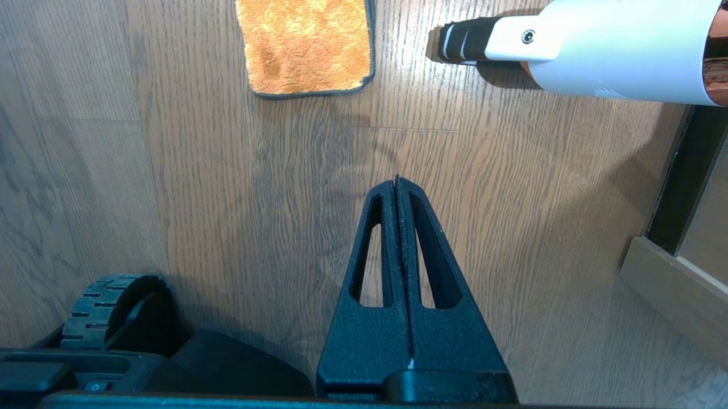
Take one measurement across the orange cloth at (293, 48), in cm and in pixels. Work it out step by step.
Real span ≈ 13.8 cm
Endpoints: (244, 48), (371, 48)
Apparent span = 371 - 244 = 127 px
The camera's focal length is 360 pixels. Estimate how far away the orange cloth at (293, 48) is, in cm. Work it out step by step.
Distance = focal length * real span / apparent span = 360 * 13.8 / 127 = 39.1 cm
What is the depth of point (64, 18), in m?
0.40
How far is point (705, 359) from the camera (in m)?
0.56
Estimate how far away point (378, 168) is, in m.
0.44
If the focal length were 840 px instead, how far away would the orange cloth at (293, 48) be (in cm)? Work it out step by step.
Distance = focal length * real span / apparent span = 840 * 13.8 / 127 = 91.3 cm
